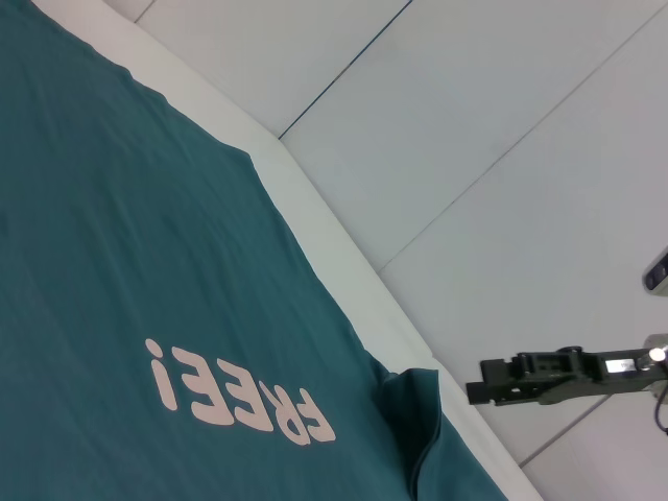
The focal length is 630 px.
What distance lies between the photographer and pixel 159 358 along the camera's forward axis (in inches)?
14.19

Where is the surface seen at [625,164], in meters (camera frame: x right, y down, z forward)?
(0.426, -0.130, 0.917)

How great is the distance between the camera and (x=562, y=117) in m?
0.980

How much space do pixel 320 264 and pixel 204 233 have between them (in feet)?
0.924

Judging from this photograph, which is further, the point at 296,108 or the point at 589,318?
the point at 296,108

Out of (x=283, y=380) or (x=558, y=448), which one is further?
(x=558, y=448)

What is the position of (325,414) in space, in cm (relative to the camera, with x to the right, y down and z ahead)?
(-0.2, 12.2, 48.5)

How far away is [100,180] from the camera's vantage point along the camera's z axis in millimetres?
474

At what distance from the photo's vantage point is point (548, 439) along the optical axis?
0.872 meters

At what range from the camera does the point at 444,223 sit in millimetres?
1049

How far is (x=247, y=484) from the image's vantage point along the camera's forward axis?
34.1 cm

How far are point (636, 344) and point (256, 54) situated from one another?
758 millimetres

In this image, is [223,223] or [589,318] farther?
[589,318]

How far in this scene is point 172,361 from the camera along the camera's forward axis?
1.214 ft

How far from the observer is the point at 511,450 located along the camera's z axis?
88.5 centimetres

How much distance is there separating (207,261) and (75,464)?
0.900 feet

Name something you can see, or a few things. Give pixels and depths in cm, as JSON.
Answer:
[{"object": "tiled floor", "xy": [470, 124], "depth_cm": 106.1}]

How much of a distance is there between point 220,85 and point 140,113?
485mm
